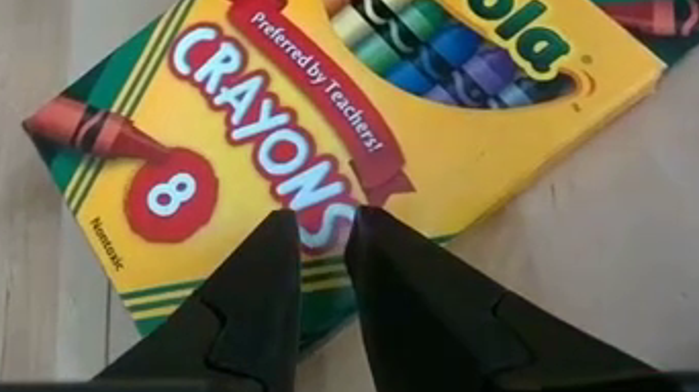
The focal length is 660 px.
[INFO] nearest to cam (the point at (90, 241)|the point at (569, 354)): The point at (569, 354)
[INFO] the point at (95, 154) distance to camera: 13cm
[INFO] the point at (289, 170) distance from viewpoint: 12cm
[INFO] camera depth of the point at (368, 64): 12cm
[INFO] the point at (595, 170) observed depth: 12cm
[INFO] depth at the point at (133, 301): 12cm
